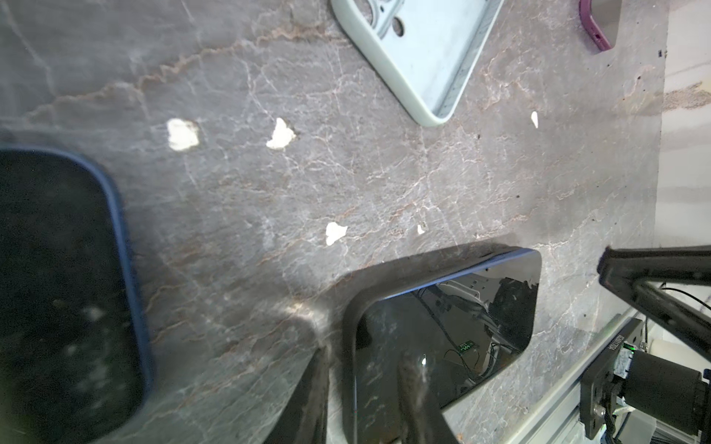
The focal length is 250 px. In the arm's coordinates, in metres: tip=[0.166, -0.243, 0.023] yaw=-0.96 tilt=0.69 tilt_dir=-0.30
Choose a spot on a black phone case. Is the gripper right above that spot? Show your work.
Black phone case: pixel (349, 337)
Going straight down, the gripper lands at: (351, 352)
Gap right in the image ≈ 0.001 m
Gap up in the image ≈ 0.004 m
Image right, in the arm's axes = (cos(yaw), sin(yaw)) = (cos(-0.96), sin(-0.96)) = (0.574, -0.819)
Image up, in the arm's axes = (-sin(yaw), cos(yaw)) = (0.819, 0.574)
Move = gap right · image right + gap up · image up = 0.001 · (0.574, -0.819) + 0.004 · (0.819, 0.574) = (0.004, 0.001) m
Target = tip + move = (0.166, -0.243) + (0.004, 0.001) = (0.170, -0.242) m
Length of the move = √(0.004² + 0.001²) = 0.004 m
Lined up (within 0.02 m)? 0.004 < 0.02, so yes
